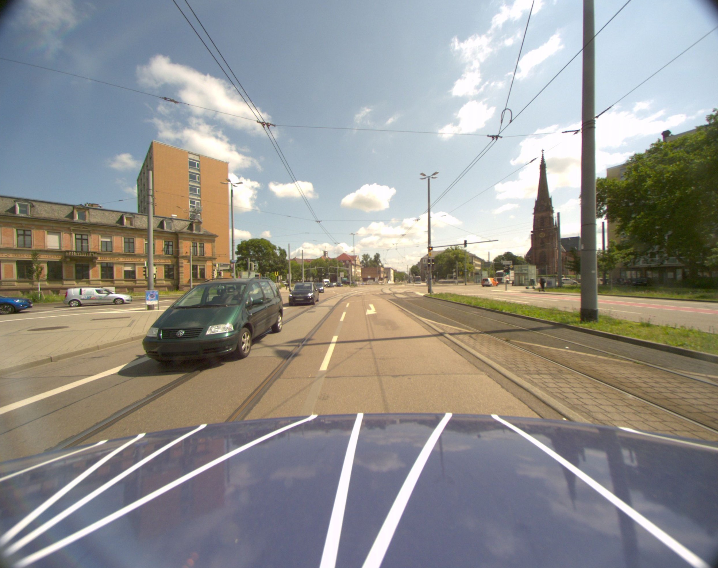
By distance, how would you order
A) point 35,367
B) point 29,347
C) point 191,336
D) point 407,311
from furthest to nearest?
point 407,311 > point 29,347 > point 35,367 > point 191,336

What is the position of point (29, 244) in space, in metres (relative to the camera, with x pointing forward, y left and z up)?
(35.91, 44.78, 5.36)

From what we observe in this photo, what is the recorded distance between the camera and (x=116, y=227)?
41.2 m

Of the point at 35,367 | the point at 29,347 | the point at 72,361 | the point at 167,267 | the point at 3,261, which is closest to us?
the point at 35,367

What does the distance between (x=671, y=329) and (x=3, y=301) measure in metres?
34.9

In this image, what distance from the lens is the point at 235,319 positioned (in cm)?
535

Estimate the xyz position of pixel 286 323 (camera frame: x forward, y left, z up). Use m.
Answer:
(10.92, 3.03, -1.64)

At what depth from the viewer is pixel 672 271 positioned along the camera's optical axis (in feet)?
145

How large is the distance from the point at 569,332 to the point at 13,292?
191 feet

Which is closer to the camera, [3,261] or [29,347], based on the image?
[29,347]

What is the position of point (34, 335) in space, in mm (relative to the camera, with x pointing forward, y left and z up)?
(8825, 10829, -1706)

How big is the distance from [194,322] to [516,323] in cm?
1030

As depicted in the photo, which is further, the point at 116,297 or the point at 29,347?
the point at 116,297

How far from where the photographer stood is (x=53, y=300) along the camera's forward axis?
99.4 ft

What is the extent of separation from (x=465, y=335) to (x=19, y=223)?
56146 mm

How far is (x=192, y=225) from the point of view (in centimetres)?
4938

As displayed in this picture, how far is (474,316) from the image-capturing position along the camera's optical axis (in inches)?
478

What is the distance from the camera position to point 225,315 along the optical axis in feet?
18.0

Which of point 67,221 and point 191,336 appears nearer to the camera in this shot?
point 191,336

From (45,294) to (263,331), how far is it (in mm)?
40224

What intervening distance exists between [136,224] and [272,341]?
51.6 m

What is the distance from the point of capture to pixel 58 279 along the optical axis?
1482 inches

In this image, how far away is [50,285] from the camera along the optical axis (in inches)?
1454
